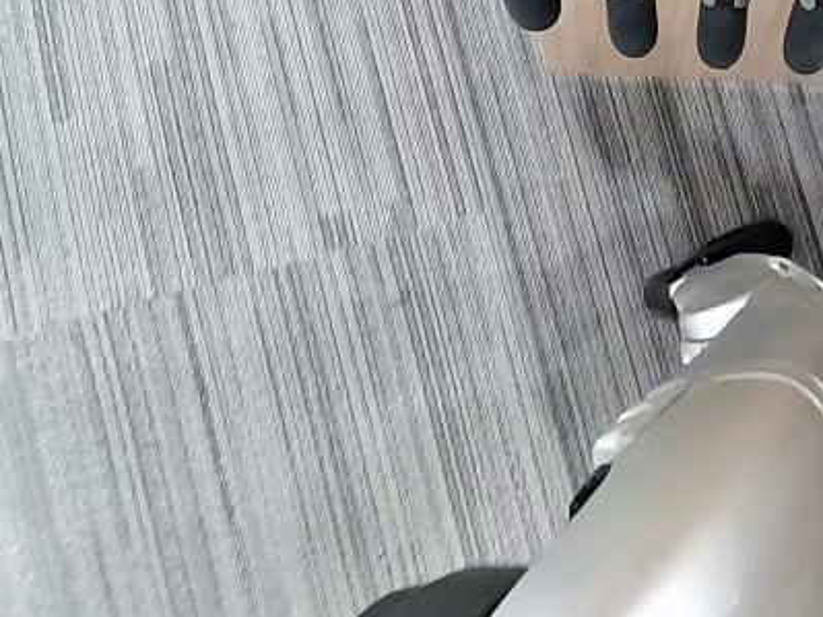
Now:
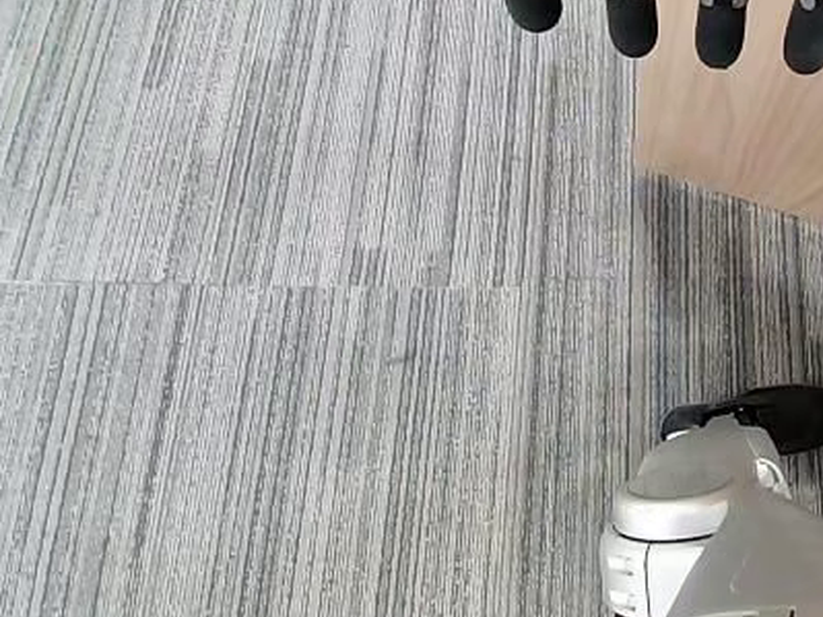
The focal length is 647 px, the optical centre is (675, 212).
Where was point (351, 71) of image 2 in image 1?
[248, 49]
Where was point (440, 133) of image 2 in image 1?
[357, 88]
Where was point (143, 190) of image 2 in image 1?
[99, 220]
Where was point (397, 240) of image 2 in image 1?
[355, 199]
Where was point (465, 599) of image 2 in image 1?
[521, 471]
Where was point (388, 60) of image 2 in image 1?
[280, 28]
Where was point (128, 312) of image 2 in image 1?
[136, 331]
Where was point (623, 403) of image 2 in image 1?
[605, 284]
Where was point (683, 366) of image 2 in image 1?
[648, 239]
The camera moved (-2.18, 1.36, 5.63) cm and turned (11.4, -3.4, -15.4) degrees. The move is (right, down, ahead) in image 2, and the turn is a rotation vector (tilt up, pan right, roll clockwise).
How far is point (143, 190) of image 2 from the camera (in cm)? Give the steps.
Same point in image 1: (99, 220)
Lens distortion: small
Corrected for the turn = (99, 220) rotated by (-11.4, 3.4, 15.4) degrees = (165, 203)
Disparity in x = 165 - 143 = 22 px
Pixels from centre = 165 - 675 = -510 px
Depth = (focal length × move right - pixels from centre × move ahead) / disparity = (647 × (-2.18) - (-510) × 5.63) / 22 = (-1410.46 - (-2871.3)) / 22 = 1460.84 / 22 = 66.4 cm
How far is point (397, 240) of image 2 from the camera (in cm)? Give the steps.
Same point in image 1: (355, 199)
Lens distortion: small
Corrected for the turn = (355, 199) rotated by (-11.4, 3.4, 15.4) degrees = (398, 248)
Disparity in y = 248 - 240 = 8 px, too small to triangulate
Depth ≈ 67.4 cm
